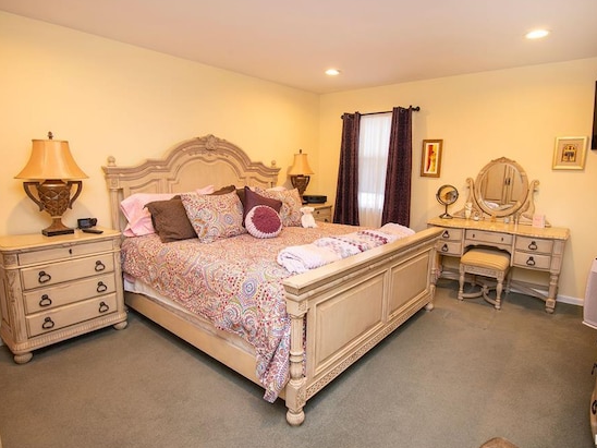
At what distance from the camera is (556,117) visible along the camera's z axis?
11.2 feet

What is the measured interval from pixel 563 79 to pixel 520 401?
305cm

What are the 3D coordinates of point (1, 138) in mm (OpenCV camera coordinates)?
(-2141, -614, 2636)

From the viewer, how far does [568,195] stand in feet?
11.3

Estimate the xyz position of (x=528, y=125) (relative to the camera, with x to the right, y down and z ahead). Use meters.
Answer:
(2.41, -1.02, 3.58)

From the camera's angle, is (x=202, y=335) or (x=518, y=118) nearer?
(x=202, y=335)

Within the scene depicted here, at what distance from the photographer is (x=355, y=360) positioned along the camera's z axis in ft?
7.58

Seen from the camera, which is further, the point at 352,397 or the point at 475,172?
the point at 475,172

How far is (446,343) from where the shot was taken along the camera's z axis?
274 cm

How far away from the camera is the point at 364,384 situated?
2.25 m

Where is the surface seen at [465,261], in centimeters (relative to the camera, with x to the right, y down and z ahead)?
(171, 38, 352)

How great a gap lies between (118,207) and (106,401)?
1697mm

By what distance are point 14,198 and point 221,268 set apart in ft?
5.83

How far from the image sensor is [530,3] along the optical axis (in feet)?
7.04

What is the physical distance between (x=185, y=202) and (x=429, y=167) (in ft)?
9.55

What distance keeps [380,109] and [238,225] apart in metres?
2.64

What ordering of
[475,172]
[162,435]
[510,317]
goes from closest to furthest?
[162,435] → [510,317] → [475,172]

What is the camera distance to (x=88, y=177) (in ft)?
9.73

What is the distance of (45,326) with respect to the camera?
256 cm

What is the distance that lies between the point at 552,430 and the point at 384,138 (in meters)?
3.53

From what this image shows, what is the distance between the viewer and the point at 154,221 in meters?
3.07

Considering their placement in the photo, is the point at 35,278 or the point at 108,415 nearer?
the point at 108,415

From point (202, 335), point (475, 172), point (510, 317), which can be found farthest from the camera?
point (475, 172)
